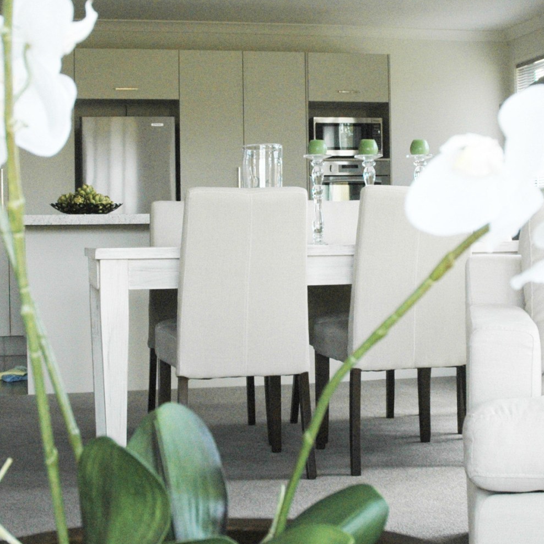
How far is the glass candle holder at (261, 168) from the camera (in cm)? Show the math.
Opposite edges: (261, 143), (261, 187)
True size ≈ 16.9 cm
Size in the image = 187 - 143 = 44 px
Focal length ≈ 950 px
Distance from the camera = focal length · true size / size in the image = 950 · 16.9 / 44 = 364.9 cm
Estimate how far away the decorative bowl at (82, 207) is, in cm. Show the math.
Opposite edges: (51, 206), (120, 206)
True size ≈ 33.6 cm
Size in the image = 120 - 51 = 69 px
Distance from the camera = focal length · true size / size in the image = 950 · 33.6 / 69 = 462.6 cm
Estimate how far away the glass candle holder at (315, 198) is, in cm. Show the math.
Opposite edges: (315, 153), (315, 243)
True size ≈ 36.9 cm
Size in the image = 243 - 153 = 90 px
Distance from the camera = focal length · true size / size in the image = 950 · 36.9 / 90 = 389.5 cm
